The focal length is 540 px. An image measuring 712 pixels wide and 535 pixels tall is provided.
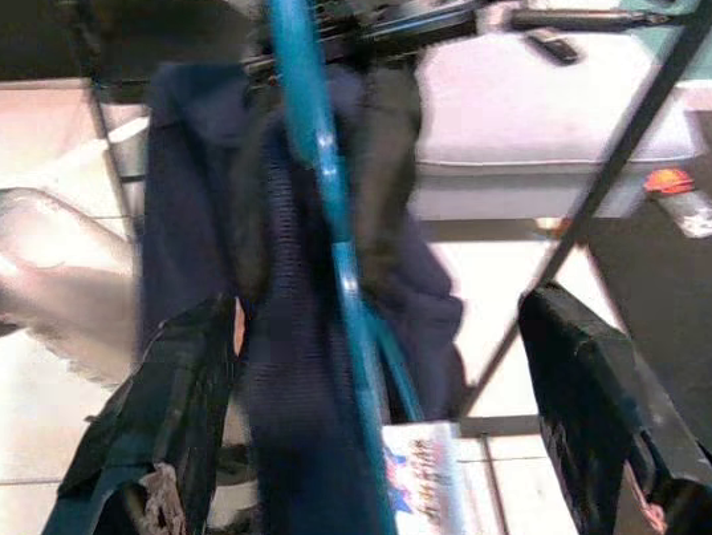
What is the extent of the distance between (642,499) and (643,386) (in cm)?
1.4

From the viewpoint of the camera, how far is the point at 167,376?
3.00 inches

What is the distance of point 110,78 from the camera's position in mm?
787

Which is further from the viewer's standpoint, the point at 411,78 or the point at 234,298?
the point at 411,78

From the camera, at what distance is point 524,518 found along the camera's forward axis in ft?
2.645

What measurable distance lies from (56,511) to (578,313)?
83 millimetres

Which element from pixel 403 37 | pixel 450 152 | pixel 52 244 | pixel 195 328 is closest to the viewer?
pixel 195 328

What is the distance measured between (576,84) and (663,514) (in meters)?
0.904

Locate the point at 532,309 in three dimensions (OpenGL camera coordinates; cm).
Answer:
(3.4, -0.8, -10.4)

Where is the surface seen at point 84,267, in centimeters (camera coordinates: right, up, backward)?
(-17.2, 0.0, -32.7)

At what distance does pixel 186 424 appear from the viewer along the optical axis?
0.239 feet

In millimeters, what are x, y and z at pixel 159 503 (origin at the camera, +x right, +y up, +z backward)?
(-25, -30, -66)

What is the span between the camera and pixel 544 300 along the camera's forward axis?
10.1 cm

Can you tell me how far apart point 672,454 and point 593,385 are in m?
0.014

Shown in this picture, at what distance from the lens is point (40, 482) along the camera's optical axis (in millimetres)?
803

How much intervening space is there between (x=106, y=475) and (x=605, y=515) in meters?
0.066

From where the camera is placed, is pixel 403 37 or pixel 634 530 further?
pixel 403 37

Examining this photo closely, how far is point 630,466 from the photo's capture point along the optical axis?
69 millimetres

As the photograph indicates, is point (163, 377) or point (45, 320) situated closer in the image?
point (163, 377)

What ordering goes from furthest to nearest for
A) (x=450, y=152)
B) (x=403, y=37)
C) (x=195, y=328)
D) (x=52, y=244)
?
(x=450, y=152) → (x=52, y=244) → (x=403, y=37) → (x=195, y=328)

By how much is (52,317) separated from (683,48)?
1.318 feet

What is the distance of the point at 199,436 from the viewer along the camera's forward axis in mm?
78

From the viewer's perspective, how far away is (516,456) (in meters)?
0.850
